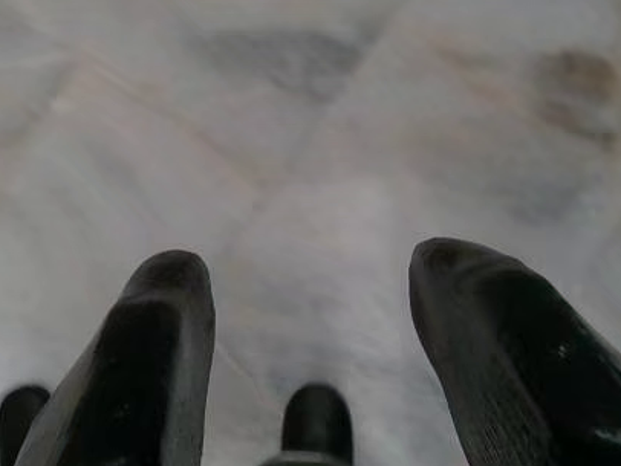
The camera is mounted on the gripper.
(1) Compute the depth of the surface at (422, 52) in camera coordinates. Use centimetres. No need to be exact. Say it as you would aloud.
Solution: Seventy centimetres
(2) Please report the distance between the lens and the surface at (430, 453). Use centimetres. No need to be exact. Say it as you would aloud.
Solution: Sixty-three centimetres
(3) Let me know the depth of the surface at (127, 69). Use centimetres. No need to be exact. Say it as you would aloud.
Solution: Seventy centimetres
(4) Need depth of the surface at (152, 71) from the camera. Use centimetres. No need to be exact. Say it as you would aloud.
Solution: Seventy centimetres
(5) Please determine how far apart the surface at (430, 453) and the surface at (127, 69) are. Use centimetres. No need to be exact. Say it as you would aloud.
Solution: Fifty-three centimetres
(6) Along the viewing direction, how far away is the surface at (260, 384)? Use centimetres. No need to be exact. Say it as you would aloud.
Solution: Sixty-four centimetres
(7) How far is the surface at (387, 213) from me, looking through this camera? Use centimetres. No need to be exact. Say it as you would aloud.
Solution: Sixty-seven centimetres
